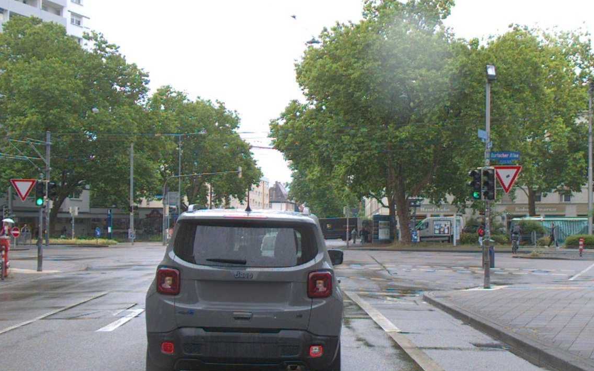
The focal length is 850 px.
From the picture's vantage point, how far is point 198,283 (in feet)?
23.0

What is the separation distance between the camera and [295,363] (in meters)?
6.90

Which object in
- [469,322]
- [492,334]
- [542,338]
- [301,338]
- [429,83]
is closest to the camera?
[301,338]

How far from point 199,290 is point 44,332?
6.60 metres

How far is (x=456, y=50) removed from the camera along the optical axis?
63623 mm

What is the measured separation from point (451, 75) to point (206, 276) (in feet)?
188

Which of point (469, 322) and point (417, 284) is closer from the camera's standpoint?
point (469, 322)

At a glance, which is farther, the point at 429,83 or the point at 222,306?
the point at 429,83

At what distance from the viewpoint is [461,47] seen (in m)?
63.0

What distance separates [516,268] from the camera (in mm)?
30883

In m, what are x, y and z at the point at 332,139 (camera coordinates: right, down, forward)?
(2.74, -3.29, 64.64)

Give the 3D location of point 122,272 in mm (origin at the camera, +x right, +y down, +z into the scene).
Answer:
(-1434, 682, 6989)

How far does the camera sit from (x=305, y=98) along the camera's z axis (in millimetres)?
69779

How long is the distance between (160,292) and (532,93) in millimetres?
62532

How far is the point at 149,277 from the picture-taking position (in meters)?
7.13

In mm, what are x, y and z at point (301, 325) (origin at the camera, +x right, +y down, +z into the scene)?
(37, 1102, 6972)

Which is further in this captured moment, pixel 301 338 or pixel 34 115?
pixel 34 115

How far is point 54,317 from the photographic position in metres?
15.2

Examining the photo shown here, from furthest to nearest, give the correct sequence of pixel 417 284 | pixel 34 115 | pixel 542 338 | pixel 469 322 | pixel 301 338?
pixel 34 115 → pixel 417 284 → pixel 469 322 → pixel 542 338 → pixel 301 338

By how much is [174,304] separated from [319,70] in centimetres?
5971

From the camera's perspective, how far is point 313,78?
65525mm

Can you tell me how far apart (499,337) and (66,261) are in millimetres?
28432

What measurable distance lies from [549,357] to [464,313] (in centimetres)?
486
